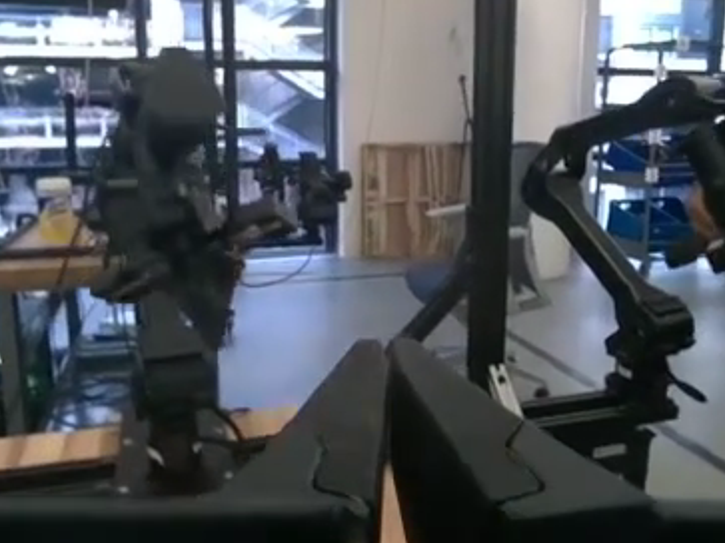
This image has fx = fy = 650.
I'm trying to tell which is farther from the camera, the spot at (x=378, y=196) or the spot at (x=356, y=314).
the spot at (x=378, y=196)
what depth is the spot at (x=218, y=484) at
0.69 m
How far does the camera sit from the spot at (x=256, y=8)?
4.60 m
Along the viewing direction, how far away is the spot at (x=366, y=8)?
4.81 m
